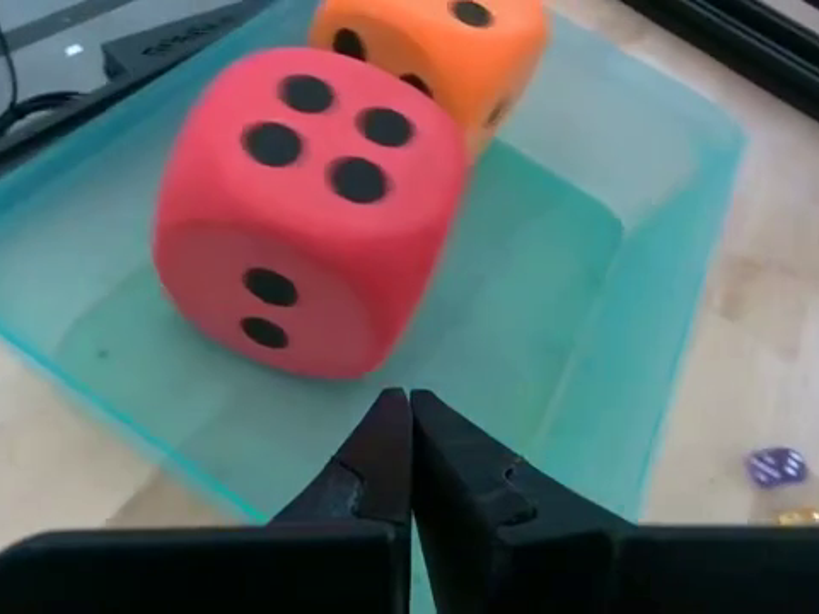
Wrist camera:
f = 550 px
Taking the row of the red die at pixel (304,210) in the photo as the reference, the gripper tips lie below it.
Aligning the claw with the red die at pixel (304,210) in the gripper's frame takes 23 millimetres to the left and 33 millimetres up.
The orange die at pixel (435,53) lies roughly 138 millimetres from the fingertips.
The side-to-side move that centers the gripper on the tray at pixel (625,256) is 123 millimetres to the right.
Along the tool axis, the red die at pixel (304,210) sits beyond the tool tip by 40 millimetres.
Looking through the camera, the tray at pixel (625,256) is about 274 millimetres away.
